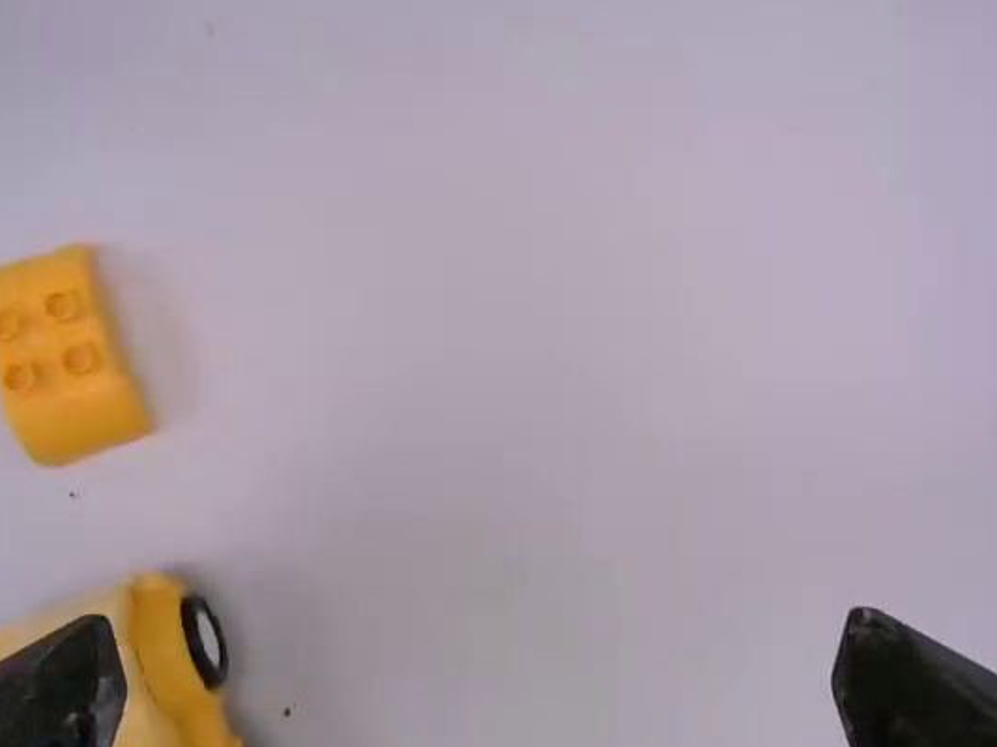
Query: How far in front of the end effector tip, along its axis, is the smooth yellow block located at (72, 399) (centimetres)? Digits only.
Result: 10.6
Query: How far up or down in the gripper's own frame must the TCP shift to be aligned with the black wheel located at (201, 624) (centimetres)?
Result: 7.2 down
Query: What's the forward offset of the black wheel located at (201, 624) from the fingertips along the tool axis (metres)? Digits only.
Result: 0.079
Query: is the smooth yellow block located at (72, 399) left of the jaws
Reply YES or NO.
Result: YES.
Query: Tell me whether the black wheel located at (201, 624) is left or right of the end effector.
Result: left
